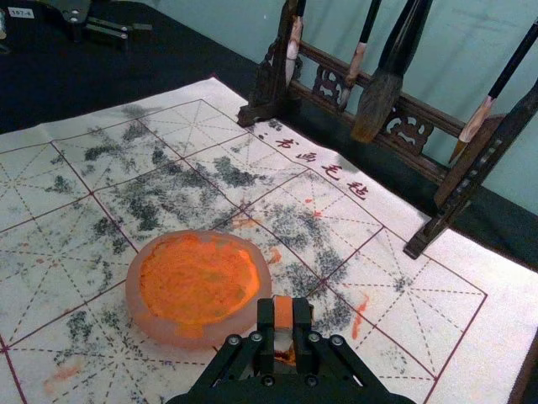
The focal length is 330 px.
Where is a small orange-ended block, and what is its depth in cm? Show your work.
Pixel: (284, 315)
Edges: (282, 296), (283, 330)
Span in pixels = √((283 - 282)² + (330 - 296)²) = 34 px
Actual span ≈ 1.5 cm
Depth = focal length × actual span / span in pixels = 330 × 1.5 / 34 = 14.6 cm
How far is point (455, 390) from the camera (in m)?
0.219
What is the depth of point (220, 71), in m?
0.531
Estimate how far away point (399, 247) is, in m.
0.305
